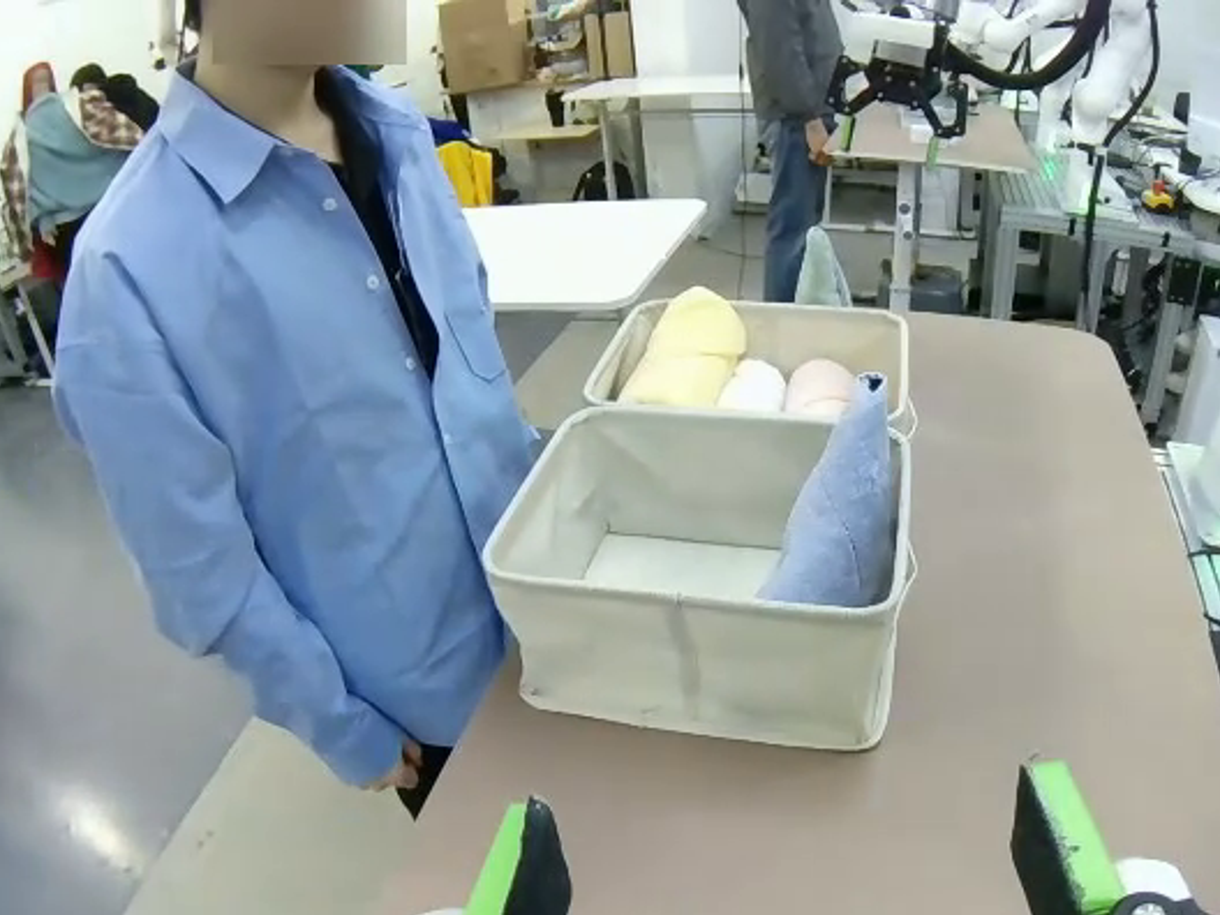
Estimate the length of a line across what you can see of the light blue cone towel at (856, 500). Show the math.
Actual span ≈ 7.1 cm
Edges: (808, 481), (896, 516)
Span in pixels = sqrt((896 - 808)^2 + (516 - 481)^2) = 95 px
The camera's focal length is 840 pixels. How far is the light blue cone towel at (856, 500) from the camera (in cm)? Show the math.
Distance = focal length * actual span / span in pixels = 840 * 7.1 / 95 = 62.8 cm
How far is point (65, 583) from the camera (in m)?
2.203
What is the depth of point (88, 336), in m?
0.479
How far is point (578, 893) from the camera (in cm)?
50.7
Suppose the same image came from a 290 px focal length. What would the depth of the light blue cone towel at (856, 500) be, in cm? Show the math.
Distance = focal length * actual span / span in pixels = 290 * 7.1 / 95 = 21.7 cm
